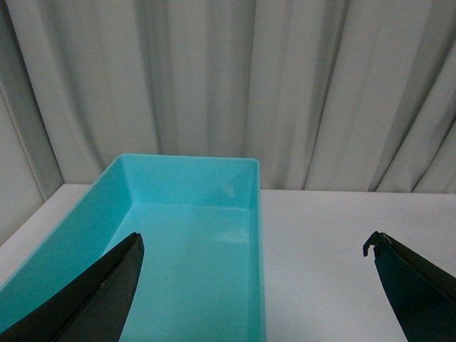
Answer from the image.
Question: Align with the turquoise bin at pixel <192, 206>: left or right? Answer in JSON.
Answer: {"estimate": "left"}

